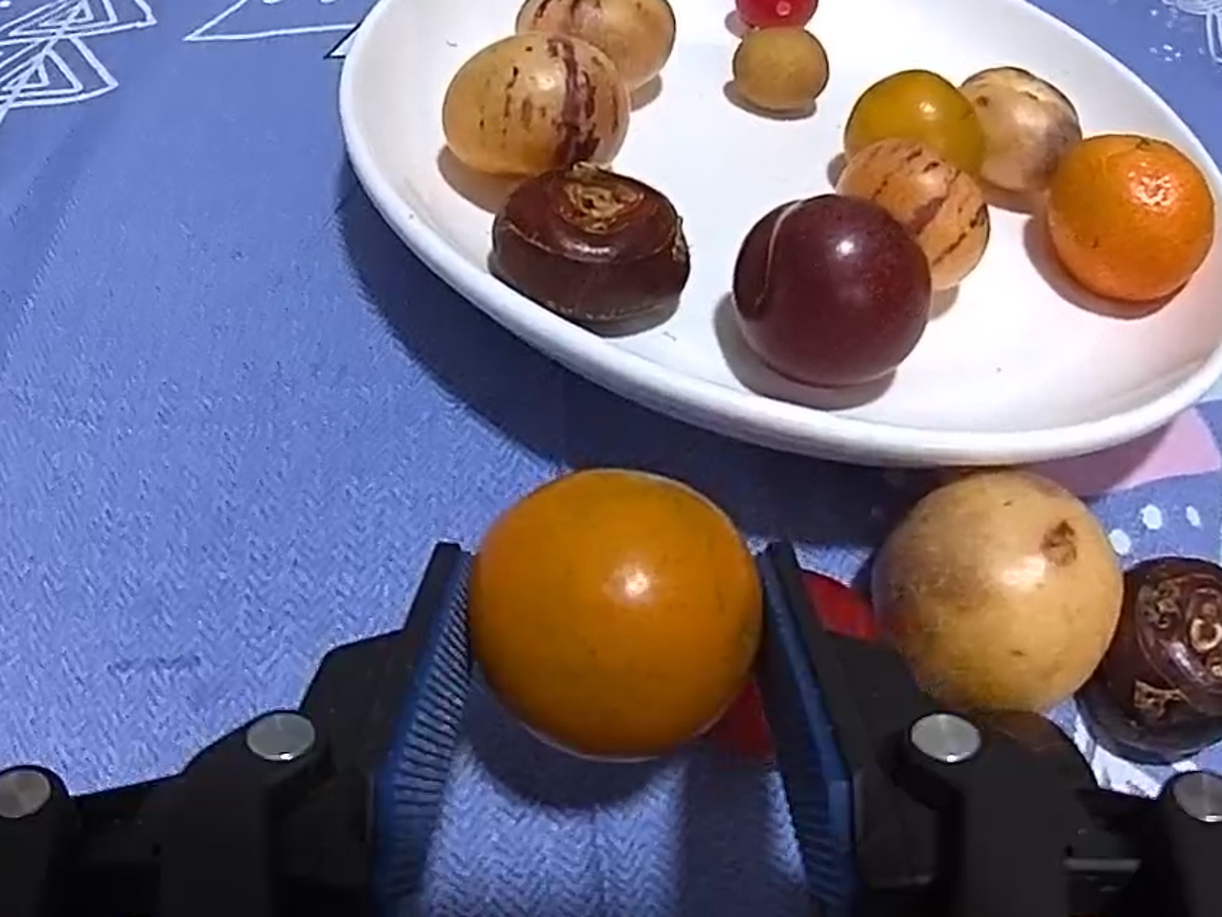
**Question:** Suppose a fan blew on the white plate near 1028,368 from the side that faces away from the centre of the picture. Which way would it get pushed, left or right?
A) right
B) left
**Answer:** B

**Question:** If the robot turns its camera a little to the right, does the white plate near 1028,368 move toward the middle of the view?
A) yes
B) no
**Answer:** A

